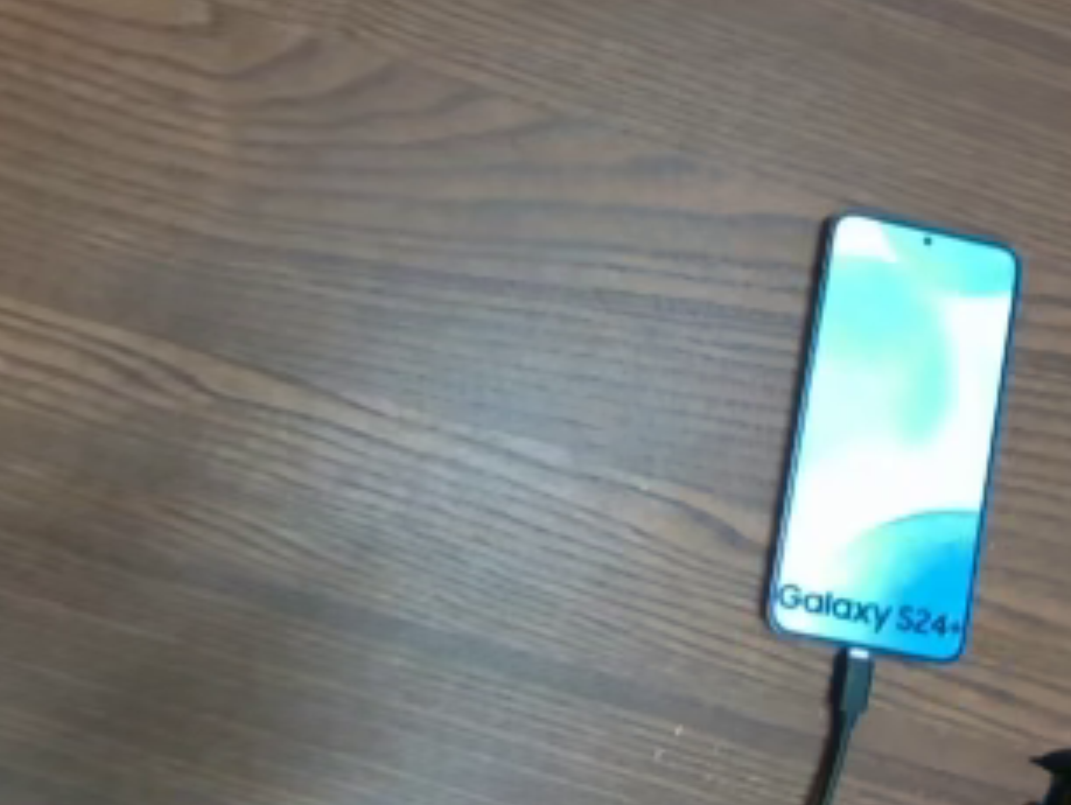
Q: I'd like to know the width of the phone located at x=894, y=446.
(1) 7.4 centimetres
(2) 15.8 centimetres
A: (1)
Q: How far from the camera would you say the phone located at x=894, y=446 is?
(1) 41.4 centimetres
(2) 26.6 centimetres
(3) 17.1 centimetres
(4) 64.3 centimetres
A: (1)
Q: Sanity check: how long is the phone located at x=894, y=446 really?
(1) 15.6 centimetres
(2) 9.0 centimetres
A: (1)
